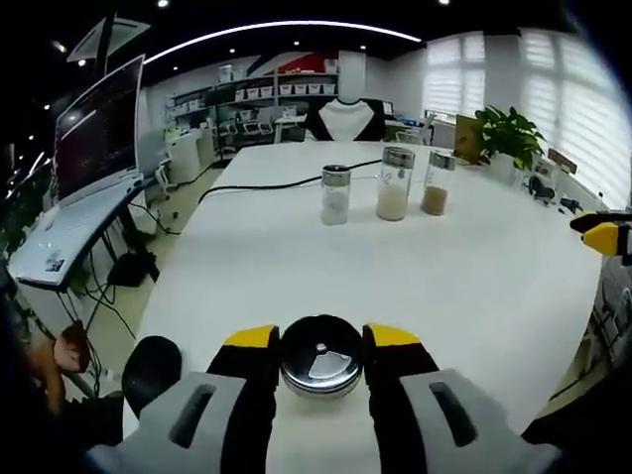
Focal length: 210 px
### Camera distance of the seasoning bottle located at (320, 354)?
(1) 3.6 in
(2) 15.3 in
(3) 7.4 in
(1)

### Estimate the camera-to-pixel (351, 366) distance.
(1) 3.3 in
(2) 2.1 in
(1)

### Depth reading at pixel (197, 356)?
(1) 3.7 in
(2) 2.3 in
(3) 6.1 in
(3)

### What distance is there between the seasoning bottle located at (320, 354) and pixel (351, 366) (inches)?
0.6 in

